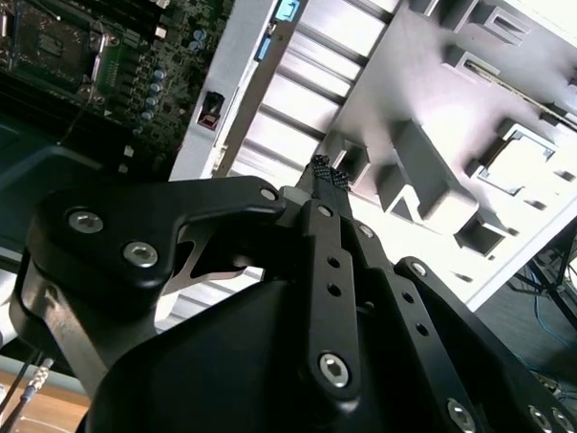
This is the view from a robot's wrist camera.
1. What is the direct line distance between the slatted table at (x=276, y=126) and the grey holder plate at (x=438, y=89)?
~153 mm.
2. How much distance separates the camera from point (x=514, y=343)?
~1729 mm.
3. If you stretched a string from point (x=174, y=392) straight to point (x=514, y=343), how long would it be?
~2058 mm.
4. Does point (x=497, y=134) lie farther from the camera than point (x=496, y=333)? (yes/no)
No.
